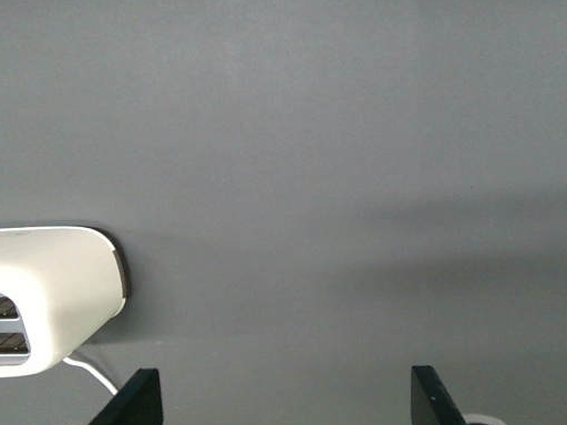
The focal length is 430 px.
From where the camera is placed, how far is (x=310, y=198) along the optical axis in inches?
21.44

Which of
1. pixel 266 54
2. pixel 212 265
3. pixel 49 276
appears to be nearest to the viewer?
pixel 49 276

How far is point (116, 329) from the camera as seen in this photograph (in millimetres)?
634

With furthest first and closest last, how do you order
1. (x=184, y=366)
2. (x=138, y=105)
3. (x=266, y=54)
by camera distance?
1. (x=184, y=366)
2. (x=138, y=105)
3. (x=266, y=54)

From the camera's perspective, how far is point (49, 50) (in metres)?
0.547

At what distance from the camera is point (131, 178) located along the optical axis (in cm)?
57.3

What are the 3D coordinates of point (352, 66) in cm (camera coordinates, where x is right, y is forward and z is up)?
(8.1, 49.9, 16.8)

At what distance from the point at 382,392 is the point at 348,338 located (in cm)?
10.2

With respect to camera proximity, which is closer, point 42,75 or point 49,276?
point 49,276

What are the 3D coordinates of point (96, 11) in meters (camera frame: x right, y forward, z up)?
(-0.217, 0.528, 0.235)

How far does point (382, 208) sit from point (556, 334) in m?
0.295

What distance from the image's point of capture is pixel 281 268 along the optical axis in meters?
0.574

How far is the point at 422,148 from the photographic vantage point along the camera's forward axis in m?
0.509

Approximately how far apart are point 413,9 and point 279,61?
6.31 inches

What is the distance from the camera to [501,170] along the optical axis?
0.502 m

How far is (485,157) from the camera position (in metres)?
0.501

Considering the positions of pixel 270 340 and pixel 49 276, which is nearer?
pixel 49 276

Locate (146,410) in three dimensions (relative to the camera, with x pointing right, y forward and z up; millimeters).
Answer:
(-45, 142, -65)

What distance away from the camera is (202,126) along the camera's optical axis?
543 millimetres

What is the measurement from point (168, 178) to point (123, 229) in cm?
9.9

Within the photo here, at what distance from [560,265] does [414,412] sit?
486 mm

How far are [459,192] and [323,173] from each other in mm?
168

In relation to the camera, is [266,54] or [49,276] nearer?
[49,276]
